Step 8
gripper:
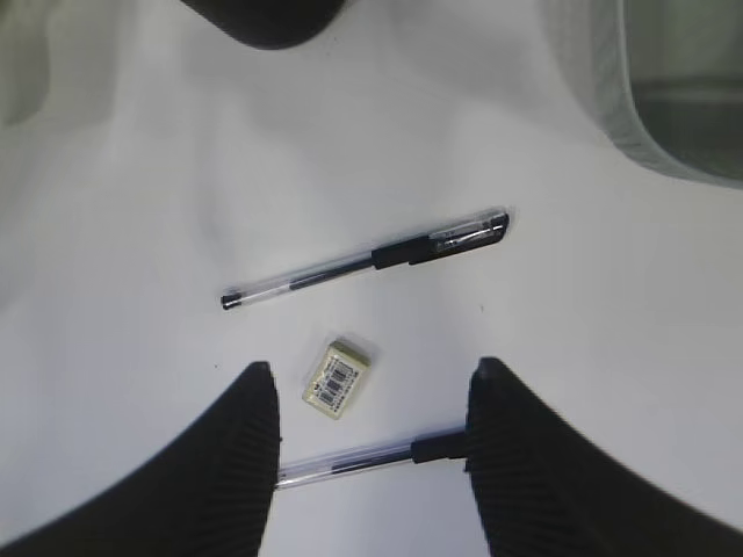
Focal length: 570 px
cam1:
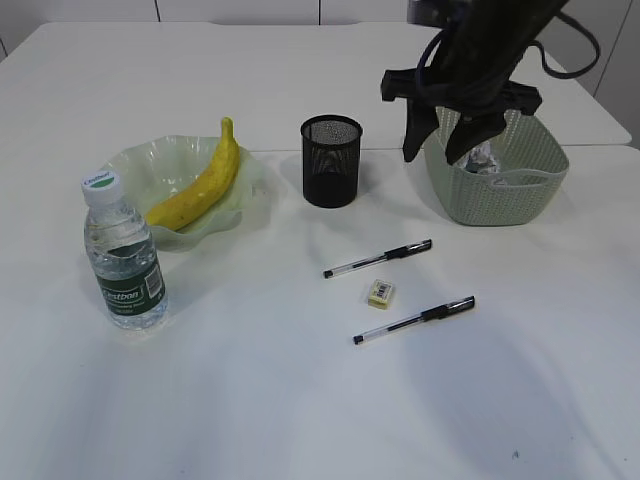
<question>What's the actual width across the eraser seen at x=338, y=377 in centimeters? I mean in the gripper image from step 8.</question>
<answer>Around 2.2 cm</answer>
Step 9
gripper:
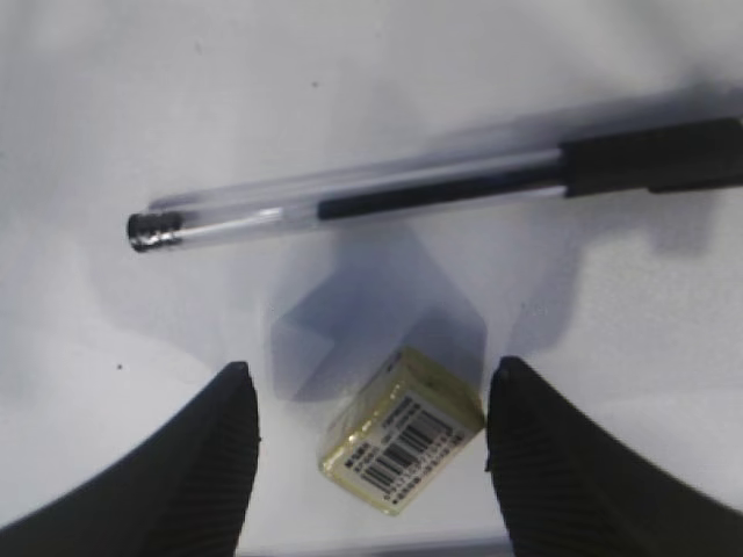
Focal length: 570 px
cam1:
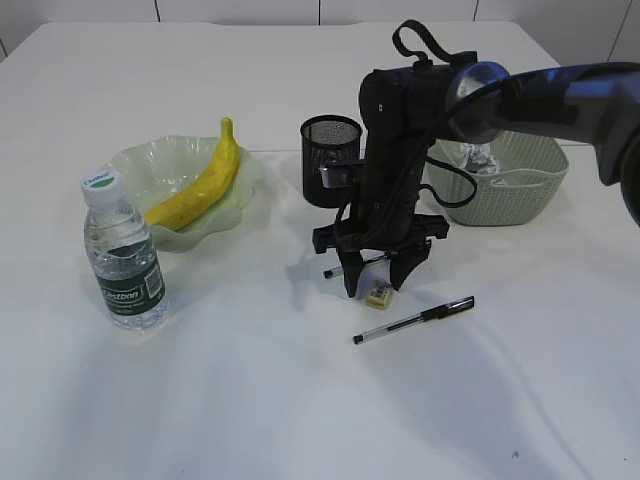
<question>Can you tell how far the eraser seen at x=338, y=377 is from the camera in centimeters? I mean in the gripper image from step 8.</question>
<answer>Around 28.3 cm</answer>
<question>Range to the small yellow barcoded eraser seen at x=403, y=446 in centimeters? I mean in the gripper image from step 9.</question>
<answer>Around 12.0 cm</answer>
